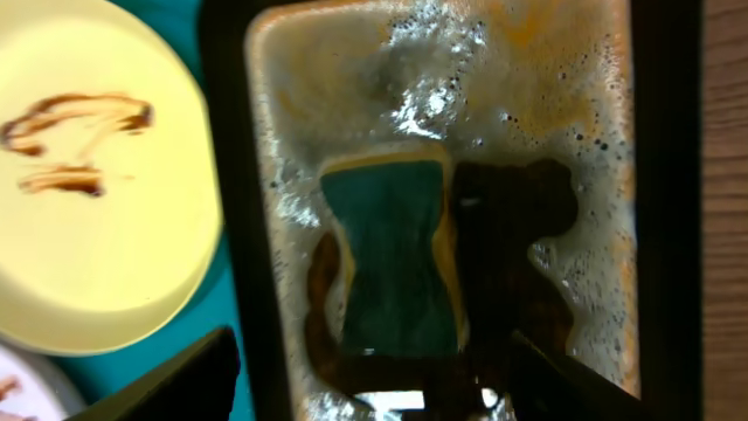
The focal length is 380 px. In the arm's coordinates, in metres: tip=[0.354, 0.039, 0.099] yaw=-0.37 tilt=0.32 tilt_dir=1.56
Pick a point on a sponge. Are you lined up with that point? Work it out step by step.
Sponge: pixel (392, 263)
Spot straight below the gripper: (389, 267)
Error right in the picture ~ 0.002 m
Error up in the picture ~ 0.002 m
Picture right, in the arm's axes = (cos(yaw), sin(yaw)) = (cos(-0.37), sin(-0.37)) = (0.932, -0.362)
Picture up, in the arm's axes = (-sin(yaw), cos(yaw)) = (0.362, 0.932)
Move = error right * picture right + error up * picture up = 0.002 * (0.932, -0.362) + 0.002 * (0.362, 0.932) = (0.003, 0.001) m
Goal = tip + move = (0.354, 0.039) + (0.003, 0.001) = (0.357, 0.040) m
Distance to move = sqrt(0.003**2 + 0.001**2) = 0.003 m
Lined up (within 0.02 m)? 0.003 < 0.02, so yes
